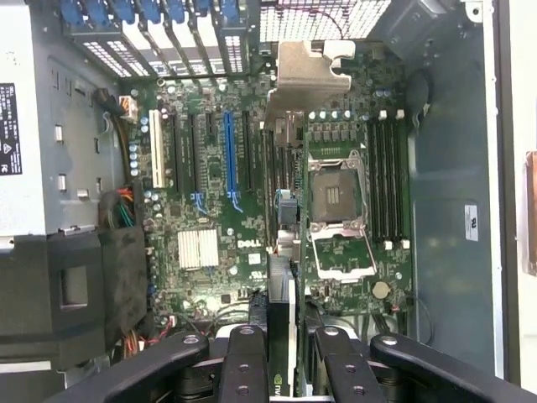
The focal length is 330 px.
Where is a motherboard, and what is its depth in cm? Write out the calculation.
Position in the image: (216, 175)
Endpoints: (142, 189), (407, 176)
Size in pixels = √((407 - 142)² + (189 - 176)²) = 265 px
True size ≈ 30.7 cm
Depth = focal length · true size / size in pixels = 330 · 30.7 / 265 = 38.2 cm
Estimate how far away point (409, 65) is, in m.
0.363
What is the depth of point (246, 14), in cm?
26.9
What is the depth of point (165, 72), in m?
0.361
